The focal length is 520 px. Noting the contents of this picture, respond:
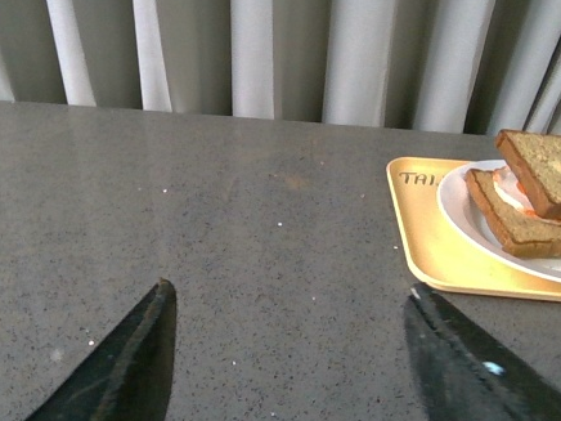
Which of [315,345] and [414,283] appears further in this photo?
[414,283]

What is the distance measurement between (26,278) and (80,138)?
0.922ft

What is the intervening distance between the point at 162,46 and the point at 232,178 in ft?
0.667

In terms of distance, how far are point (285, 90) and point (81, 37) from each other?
28.6 centimetres

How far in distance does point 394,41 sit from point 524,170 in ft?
0.841

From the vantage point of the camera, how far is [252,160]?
2.086 feet

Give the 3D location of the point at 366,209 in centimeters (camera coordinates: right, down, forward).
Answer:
(9.0, -0.2, 55.5)

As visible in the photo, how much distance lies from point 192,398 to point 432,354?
0.294 m

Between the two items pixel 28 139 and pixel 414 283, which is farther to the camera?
pixel 28 139

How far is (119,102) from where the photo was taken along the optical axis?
0.754 m

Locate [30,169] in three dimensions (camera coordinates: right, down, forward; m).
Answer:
(-0.301, -0.049, 0.594)

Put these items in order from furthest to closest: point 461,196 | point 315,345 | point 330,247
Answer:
point 461,196
point 330,247
point 315,345

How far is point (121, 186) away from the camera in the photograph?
573 mm

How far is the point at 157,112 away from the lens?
0.743 meters

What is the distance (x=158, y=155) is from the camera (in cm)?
63.9

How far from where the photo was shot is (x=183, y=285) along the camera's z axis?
44.4 centimetres

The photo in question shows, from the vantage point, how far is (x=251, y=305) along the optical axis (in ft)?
1.404

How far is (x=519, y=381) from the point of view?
7.5cm

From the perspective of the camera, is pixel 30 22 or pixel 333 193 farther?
pixel 30 22

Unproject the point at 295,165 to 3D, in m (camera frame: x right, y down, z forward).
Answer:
(0.017, -0.056, 0.630)

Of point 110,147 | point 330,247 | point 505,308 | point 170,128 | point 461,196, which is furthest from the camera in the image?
point 170,128

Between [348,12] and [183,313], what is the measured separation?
0.429 m

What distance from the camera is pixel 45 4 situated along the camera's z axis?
67.1 centimetres
